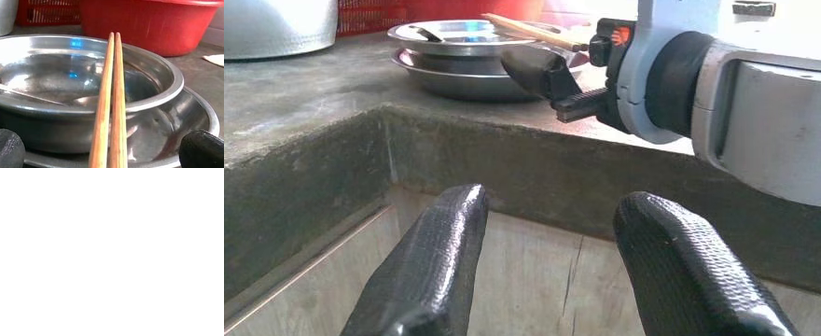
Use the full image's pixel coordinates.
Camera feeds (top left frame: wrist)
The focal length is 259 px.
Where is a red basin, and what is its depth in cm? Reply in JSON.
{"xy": [156, 18], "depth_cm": 36.9}
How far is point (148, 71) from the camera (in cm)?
20.7
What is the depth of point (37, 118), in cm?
12.8
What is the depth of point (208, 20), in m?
0.41
